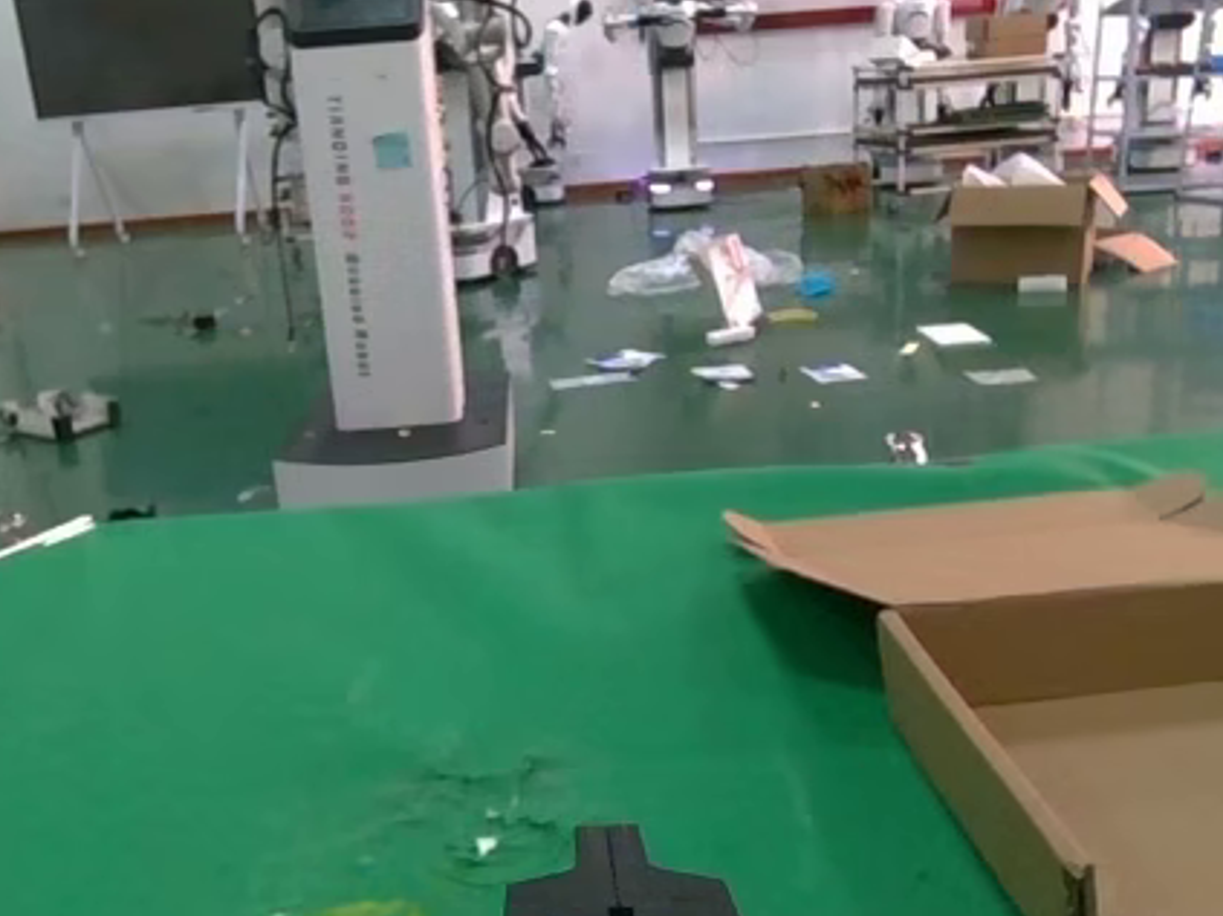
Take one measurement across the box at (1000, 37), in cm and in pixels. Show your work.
Physical size ≈ 39.7 cm
Edges: (967, 37), (1045, 37)
Size in the image = 1045 - 967 = 78 px
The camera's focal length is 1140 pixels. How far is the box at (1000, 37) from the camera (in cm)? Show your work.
Depth = focal length * physical size / size in the image = 1140 * 39.7 / 78 = 580.2 cm
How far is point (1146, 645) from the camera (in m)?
0.522
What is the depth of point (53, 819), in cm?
50.9
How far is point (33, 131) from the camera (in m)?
6.619
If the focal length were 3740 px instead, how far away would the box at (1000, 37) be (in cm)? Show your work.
Depth = focal length * physical size / size in the image = 3740 * 39.7 / 78 = 1903.6 cm
